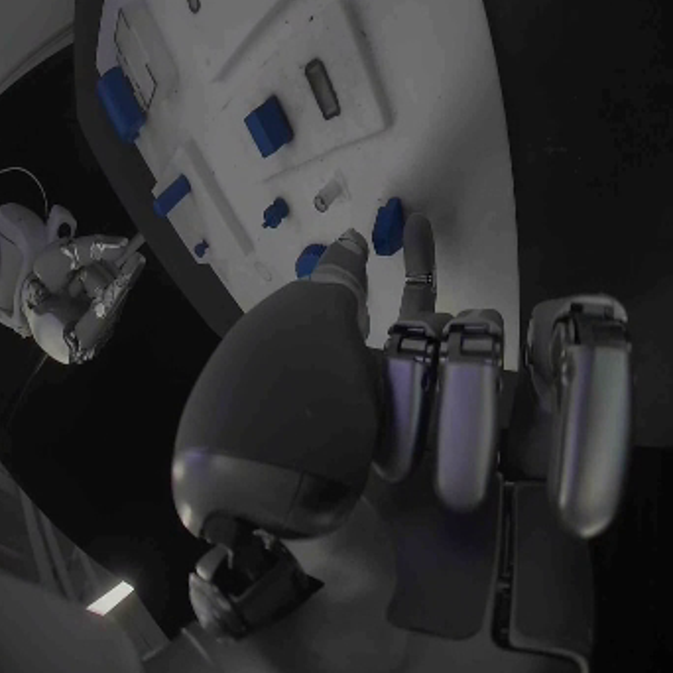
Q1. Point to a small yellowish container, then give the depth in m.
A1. small yellowish container not visible

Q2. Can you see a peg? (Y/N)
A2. Y

